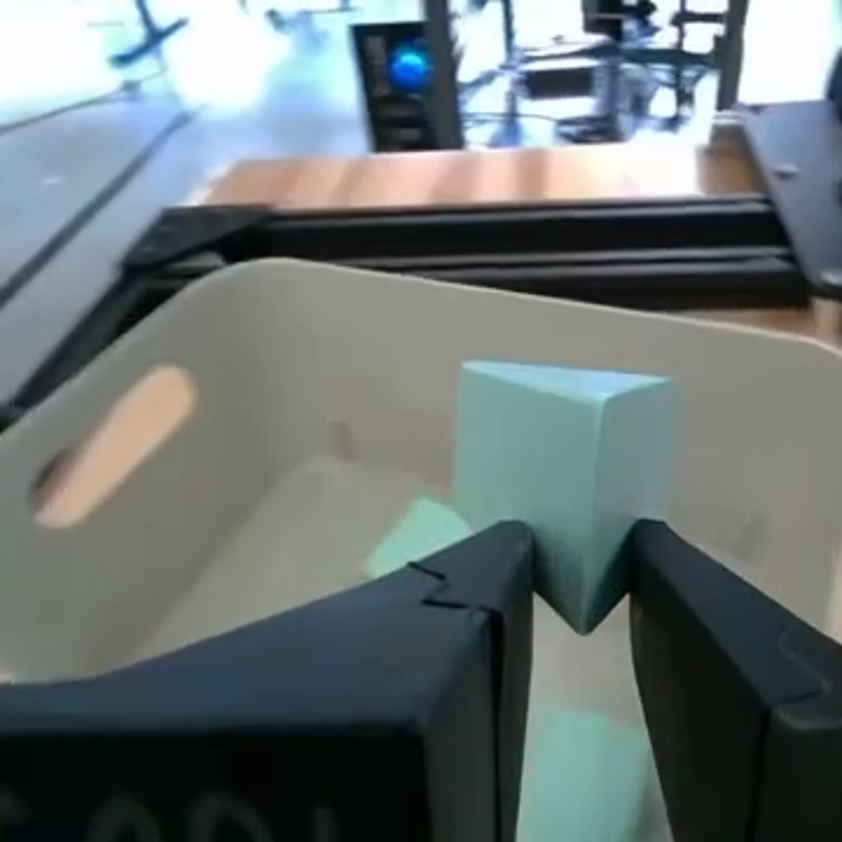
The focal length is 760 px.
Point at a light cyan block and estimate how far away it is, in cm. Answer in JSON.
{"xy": [557, 478], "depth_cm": 9.9}
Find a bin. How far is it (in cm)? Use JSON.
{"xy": [803, 398], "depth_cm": 18.8}
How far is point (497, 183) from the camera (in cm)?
45.3
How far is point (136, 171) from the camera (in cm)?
272.2
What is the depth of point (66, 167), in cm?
280.8
